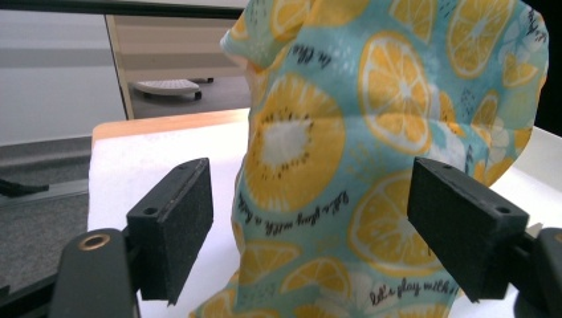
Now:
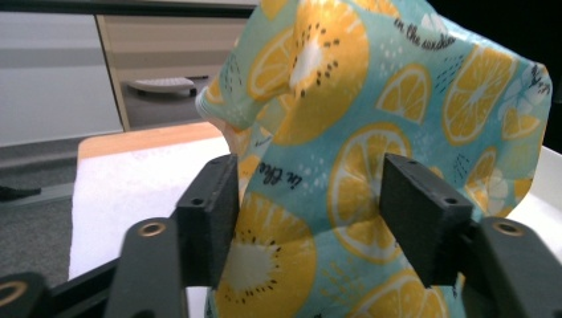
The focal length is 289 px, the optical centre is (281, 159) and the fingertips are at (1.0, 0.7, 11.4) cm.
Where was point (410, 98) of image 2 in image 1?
[417, 14]
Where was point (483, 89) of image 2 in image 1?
[483, 24]
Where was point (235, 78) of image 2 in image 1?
[260, 10]
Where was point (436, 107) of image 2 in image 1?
[441, 32]
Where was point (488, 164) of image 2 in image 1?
[491, 110]
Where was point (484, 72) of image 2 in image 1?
[484, 4]
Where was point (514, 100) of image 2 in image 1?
[513, 45]
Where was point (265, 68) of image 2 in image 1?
[287, 1]
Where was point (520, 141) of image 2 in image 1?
[519, 89]
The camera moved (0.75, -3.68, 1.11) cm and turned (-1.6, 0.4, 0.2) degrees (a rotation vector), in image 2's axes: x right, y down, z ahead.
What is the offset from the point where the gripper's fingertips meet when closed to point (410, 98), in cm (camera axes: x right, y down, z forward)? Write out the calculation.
Match in image 1: (417, 14)
Lens distortion: small
Corrected for the turn = (417, 14) rotated by (1.6, -0.4, -0.2) degrees = (416, 4)
Disparity in y = 4 - 98 = -94 px
Pixels from centre = 4 - 159 = -155 px
Depth = (focal length * move down - pixels from centre * move ahead) / disparity = (289 * (-3.68) - (-155) * 1.11) / (-94) = (-1063.52 - (-172.05)) / (-94) = -891.47 / (-94) = 9.5 cm
Right of the camera = (x - centre x) * depth / focal length = (410 - 281) * 9.5 / 289 = 4.2 cm
Down from the camera = (y - centre y) * depth / focal length = (98 - 159) * 9.5 / 289 = -2.0 cm
Offset = (right, down, depth) - fingertips = (4.2, -2.0, 9.5) - (1.0, 0.7, 11.4) = (3.2, -2.7, -1.9) cm
Between the fingers? no
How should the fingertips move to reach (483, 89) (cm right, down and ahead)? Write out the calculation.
Match in image 1: (483, 24)
Lens distortion: small
Corrected for the turn = (483, 24) rotated by (1.6, -0.4, -0.2) degrees = (482, 14)
Disparity in y = 14 - 89 = -75 px
Pixels from centre = 14 - 159 = -145 px
Depth = (focal length * move down - pixels from centre * move ahead) / disparity = (289 * (-3.68) - (-145) * 1.11) / (-75) = (-1063.52 - (-160.95)) / (-75) = -902.57 / (-75) = 12.0 cm
Right of the camera = (x - centre x) * depth / focal length = (483 - 281) * 12.0 / 289 = 8.4 cm
Down from the camera = (y - centre y) * depth / focal length = (89 - 159) * 12.0 / 289 = -2.9 cm
Offset = (right, down, depth) - fingertips = (8.4, -2.9, 12.0) - (1.0, 0.7, 11.4) = (7.4, -3.6, 0.6) cm
Between the fingers? no
